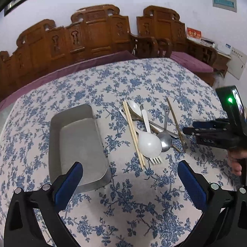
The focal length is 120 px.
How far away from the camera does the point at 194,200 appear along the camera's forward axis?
2.58 inches

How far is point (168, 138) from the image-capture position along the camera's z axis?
26.7 centimetres

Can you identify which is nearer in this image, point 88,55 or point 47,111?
point 47,111

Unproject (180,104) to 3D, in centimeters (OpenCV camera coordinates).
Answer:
(19.2, -6.5, 36.0)

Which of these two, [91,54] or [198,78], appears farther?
[91,54]

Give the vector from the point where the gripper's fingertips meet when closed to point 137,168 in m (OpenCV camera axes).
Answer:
(0.023, 0.056, 0.107)

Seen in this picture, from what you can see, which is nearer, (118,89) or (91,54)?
(118,89)

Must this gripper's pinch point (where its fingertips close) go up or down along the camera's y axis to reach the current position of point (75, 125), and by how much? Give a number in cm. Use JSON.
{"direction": "up", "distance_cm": 3.7}

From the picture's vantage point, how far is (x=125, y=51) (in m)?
1.112

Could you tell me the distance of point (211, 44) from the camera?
3.454 ft

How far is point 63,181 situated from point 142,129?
0.250 metres

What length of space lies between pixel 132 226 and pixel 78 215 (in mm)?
110

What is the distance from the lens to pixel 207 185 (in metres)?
0.062

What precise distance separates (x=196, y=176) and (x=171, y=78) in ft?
1.649

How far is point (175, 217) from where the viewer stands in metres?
0.156

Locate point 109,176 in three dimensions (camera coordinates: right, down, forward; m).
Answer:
(-0.028, 0.100, 0.206)

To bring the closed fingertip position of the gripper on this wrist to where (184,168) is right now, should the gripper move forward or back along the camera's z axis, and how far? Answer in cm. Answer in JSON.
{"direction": "back", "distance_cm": 3.5}

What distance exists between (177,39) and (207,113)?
140.3 cm

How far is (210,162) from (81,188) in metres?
0.298

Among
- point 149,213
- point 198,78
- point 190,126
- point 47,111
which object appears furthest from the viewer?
point 198,78

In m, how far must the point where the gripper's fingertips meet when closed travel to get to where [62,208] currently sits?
0.089

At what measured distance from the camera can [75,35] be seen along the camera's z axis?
899 millimetres

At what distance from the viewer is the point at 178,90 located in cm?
41.7

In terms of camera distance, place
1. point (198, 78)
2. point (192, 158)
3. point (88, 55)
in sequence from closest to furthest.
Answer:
point (192, 158) → point (198, 78) → point (88, 55)

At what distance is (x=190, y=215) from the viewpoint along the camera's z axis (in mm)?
151

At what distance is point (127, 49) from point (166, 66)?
768 millimetres

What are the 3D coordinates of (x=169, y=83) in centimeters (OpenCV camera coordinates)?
(19.1, -17.1, 44.9)
